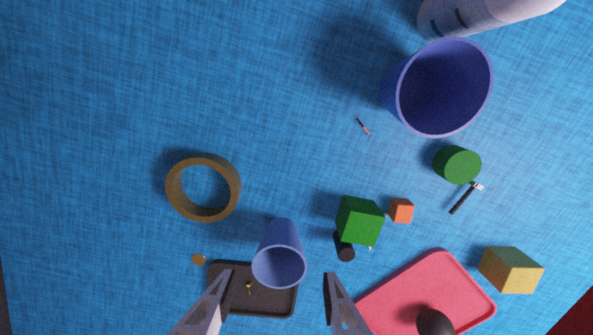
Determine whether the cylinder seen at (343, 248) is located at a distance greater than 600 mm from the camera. no
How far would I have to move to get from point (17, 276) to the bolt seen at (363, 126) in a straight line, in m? About 0.597 m, straight-line.
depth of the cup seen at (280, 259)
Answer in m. Close to 0.330 m.
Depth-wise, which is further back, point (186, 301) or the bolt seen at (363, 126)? Point (186, 301) is the farther one.
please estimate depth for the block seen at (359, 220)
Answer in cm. About 29.5 cm from the camera.
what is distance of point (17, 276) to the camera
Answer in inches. I'd estimate 14.9 in.
